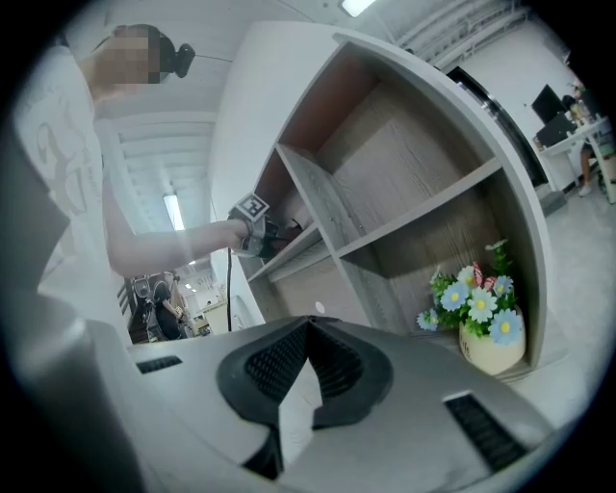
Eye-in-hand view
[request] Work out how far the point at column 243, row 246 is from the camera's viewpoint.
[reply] 0.332 meters.
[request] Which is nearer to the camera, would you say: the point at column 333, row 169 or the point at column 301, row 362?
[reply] The point at column 301, row 362.
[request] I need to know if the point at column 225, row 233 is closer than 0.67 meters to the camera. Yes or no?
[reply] Yes.
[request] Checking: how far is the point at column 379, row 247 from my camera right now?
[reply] 0.318 meters.
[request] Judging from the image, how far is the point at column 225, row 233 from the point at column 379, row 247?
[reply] 0.360 meters.
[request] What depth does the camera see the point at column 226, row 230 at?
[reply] 0.311 meters.
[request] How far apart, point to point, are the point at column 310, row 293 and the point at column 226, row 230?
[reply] 0.393 meters.
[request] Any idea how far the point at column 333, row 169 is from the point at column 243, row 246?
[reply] 0.300 meters.
